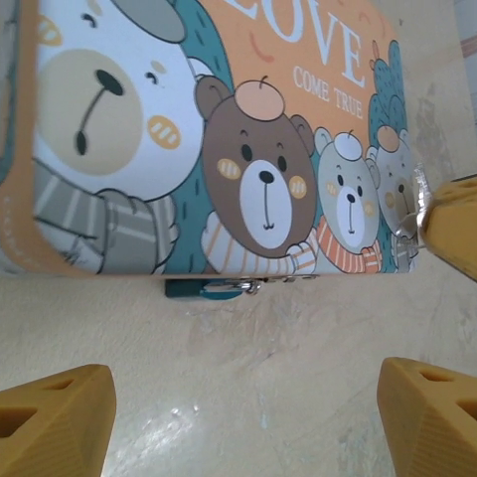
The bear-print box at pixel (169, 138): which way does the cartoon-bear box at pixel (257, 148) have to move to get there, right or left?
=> Left
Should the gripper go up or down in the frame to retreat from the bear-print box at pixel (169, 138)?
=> Down
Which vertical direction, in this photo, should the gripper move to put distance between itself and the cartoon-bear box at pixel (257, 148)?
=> Down
